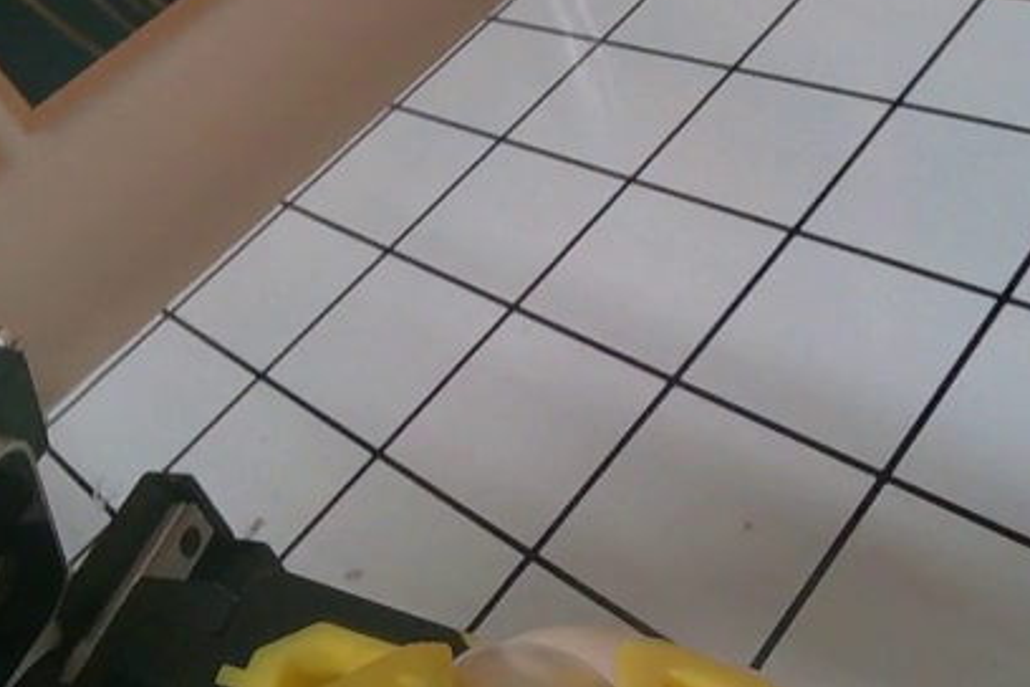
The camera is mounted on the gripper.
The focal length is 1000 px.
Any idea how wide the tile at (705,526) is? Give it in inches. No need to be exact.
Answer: The tile at (705,526): about 4 in.
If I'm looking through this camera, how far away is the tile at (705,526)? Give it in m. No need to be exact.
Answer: It's about 0.39 m away.
